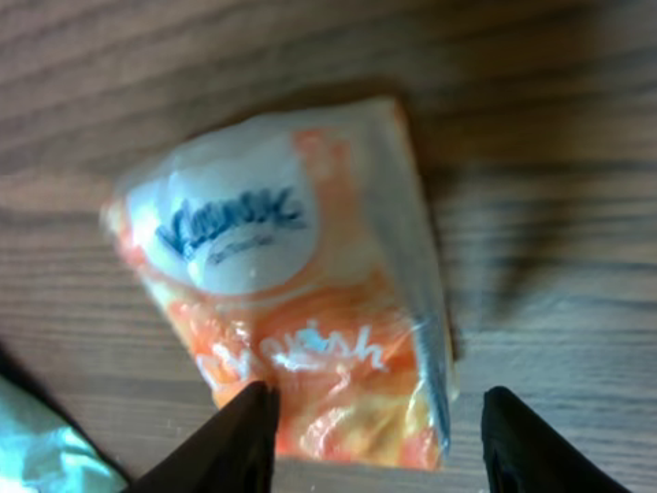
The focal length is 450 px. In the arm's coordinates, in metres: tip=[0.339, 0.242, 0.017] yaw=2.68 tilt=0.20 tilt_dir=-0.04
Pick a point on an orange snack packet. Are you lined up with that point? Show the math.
Orange snack packet: at (267, 226)
Spot straight below the gripper: (389, 407)
Gap right in the picture ≈ -0.020 m
Gap up in the picture ≈ 0.044 m
Picture right, in the arm's axes = (cos(yaw), sin(yaw)) = (cos(2.68), sin(2.68)) = (-0.895, 0.445)
Picture up, in the arm's axes = (-sin(yaw), cos(yaw)) = (-0.445, -0.895)
Move = gap right × picture right + gap up × picture up = -0.020 × (-0.895, 0.445) + 0.044 × (-0.445, -0.895) = (-0.002, -0.048) m
Target = tip + move = (0.339, 0.242) + (-0.002, -0.048) = (0.337, 0.194) m
Distance to move = √((-0.002)² + (-0.048)²) = 0.048 m
Lined up (within 0.02 m)? 0.048 ≥ 0.02, so no
